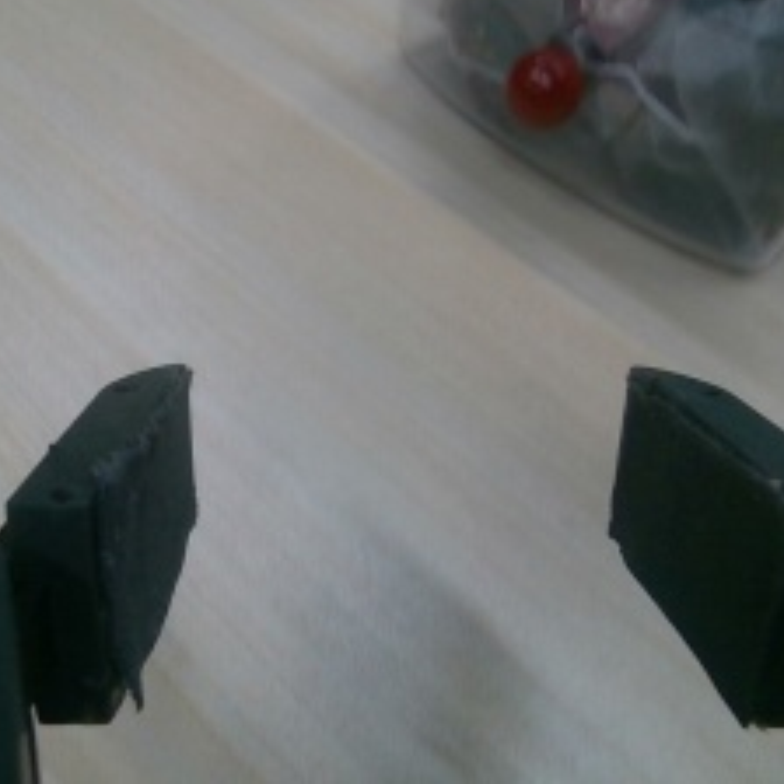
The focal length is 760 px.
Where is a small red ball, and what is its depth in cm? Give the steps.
Pixel: (544, 82)
Edge pixels: (546, 47), (546, 127)
Size in pixels = 127 − 47 = 80 px
Real size ≈ 1.7 cm
Depth = focal length × real size / size in pixels = 760 × 1.7 / 80 = 16.1 cm
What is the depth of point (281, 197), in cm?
18.6
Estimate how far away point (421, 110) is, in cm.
21.1
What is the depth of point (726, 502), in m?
0.076
